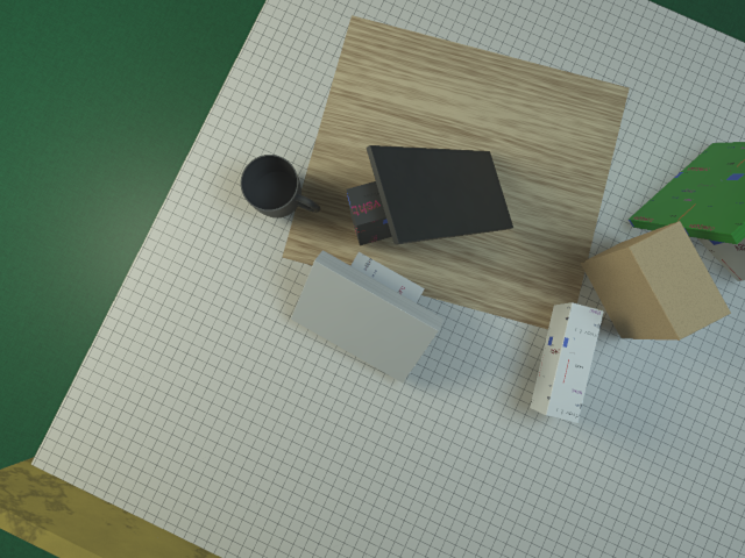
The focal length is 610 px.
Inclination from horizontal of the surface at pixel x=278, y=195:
0°
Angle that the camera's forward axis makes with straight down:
5°
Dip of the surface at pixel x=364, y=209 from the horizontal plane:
0°
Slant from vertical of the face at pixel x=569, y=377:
90°
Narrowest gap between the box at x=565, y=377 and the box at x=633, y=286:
2.9 cm
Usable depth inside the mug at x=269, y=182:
6.4 cm
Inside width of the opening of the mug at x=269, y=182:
7.1 cm
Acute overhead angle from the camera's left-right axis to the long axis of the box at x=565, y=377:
75°
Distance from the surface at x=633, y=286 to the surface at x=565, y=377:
13.7 cm
